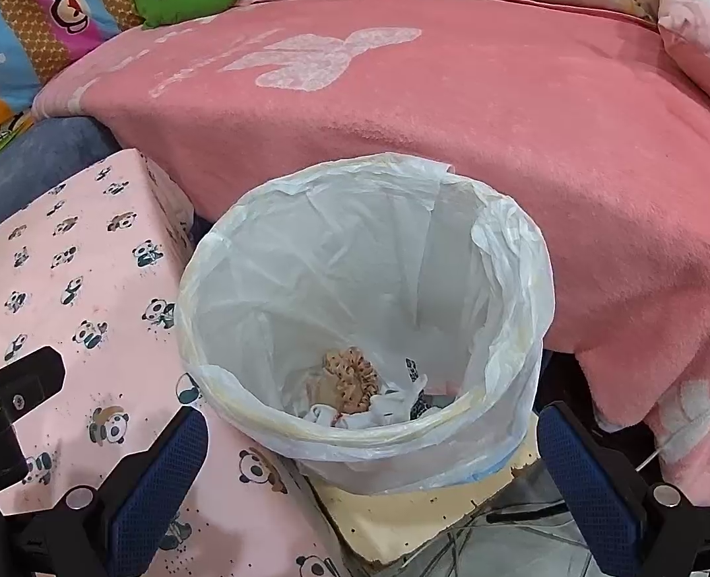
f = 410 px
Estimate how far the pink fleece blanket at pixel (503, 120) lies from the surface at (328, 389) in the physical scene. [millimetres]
313 mm

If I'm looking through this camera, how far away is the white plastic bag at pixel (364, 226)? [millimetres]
384 mm

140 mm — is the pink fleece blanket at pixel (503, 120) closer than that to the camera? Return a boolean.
false

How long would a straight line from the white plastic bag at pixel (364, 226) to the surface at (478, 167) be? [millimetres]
121 mm

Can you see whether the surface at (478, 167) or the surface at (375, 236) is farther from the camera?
the surface at (375, 236)

